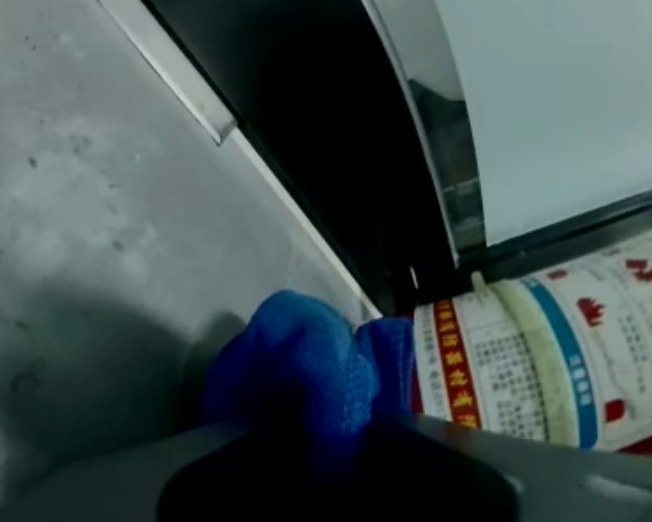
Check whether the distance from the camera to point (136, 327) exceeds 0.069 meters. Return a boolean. true
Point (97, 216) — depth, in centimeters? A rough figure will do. around 11 centimeters
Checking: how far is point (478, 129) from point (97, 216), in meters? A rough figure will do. around 0.34 meters
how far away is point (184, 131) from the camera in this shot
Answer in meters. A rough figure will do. around 0.18 meters
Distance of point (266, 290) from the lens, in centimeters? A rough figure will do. around 22 centimeters
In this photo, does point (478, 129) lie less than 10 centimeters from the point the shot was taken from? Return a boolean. false
